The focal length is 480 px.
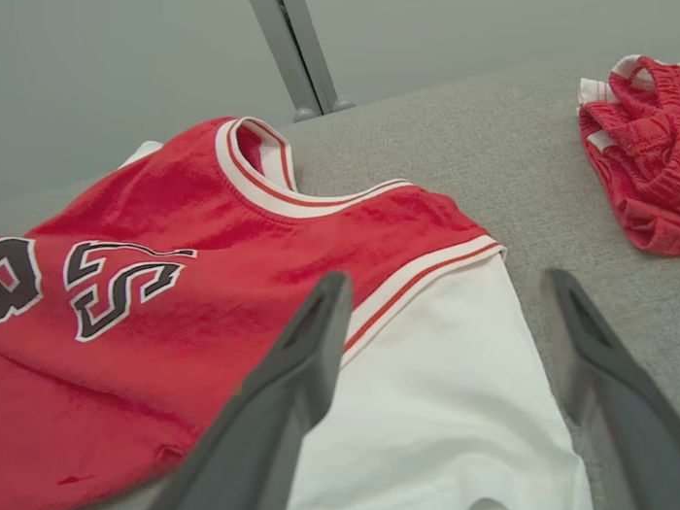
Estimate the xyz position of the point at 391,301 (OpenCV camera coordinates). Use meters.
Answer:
(0.024, 0.022, 0.227)

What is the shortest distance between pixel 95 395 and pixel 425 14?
2.184 feet

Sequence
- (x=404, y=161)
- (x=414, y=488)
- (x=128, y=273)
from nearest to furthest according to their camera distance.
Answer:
(x=414, y=488) → (x=128, y=273) → (x=404, y=161)

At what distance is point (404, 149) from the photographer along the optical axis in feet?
1.173

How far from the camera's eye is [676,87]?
0.246 meters

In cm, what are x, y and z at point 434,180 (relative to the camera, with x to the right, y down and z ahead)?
(6.3, -5.0, 31.6)

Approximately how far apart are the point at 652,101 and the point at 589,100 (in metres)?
0.052

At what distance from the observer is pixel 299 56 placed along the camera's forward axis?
2.503 feet

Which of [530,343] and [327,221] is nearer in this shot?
[530,343]

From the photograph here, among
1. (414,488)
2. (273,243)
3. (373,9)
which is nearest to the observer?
(414,488)

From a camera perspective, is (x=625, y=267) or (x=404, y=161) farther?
(x=404, y=161)

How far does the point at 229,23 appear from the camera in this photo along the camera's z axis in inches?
28.77

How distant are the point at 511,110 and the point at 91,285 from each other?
0.306m

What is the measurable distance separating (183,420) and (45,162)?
0.823 m

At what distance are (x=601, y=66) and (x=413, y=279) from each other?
0.304m

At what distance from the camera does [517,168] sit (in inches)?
11.82

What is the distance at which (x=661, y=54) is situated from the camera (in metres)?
0.381

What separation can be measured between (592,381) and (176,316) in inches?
8.28

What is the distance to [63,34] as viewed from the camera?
74.9cm

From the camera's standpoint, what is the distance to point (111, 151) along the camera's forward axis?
34.45 inches

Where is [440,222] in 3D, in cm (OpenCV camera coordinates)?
(5.4, -1.7, 25.1)

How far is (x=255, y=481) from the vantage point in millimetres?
67

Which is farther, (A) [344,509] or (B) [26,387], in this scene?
(B) [26,387]
